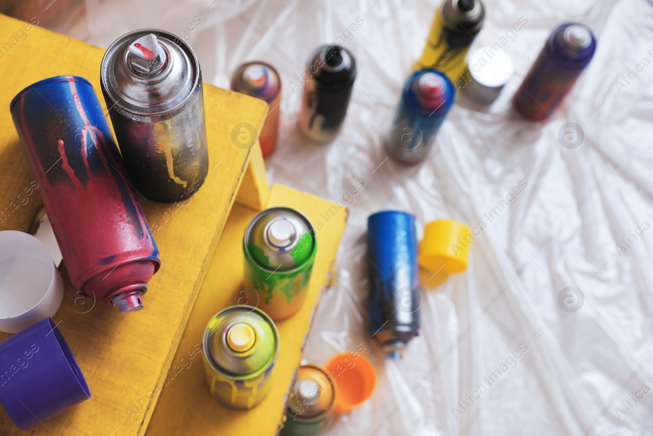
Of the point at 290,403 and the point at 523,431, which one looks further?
the point at 523,431

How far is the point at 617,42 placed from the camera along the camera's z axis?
1.10m

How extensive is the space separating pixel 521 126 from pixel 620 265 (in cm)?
35

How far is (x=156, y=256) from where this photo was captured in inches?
17.5

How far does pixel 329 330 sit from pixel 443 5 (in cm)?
66

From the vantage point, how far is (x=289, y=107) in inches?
41.3

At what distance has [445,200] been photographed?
999 millimetres

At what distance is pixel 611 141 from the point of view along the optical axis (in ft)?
3.39

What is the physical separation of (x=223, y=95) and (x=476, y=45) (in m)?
0.75

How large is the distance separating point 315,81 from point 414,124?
0.20m

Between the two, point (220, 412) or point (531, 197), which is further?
point (531, 197)

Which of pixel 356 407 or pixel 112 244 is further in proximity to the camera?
pixel 356 407

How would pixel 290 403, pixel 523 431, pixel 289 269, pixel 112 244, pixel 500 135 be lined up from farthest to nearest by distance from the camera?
1. pixel 500 135
2. pixel 523 431
3. pixel 290 403
4. pixel 289 269
5. pixel 112 244

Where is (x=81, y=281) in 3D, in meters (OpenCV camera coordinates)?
(-0.21, 0.06, 0.42)

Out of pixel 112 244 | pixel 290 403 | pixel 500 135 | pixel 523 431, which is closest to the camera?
pixel 112 244

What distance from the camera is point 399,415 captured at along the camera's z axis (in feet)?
2.78

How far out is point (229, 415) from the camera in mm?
618

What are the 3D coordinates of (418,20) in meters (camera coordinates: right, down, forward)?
(0.22, -0.47, 1.12)

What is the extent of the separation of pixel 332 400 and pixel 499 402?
335mm

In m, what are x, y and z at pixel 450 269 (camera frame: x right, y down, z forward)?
(0.24, 0.10, 0.91)

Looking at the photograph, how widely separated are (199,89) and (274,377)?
0.40 m

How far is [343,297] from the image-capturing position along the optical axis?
92cm

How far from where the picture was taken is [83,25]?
38.7 inches
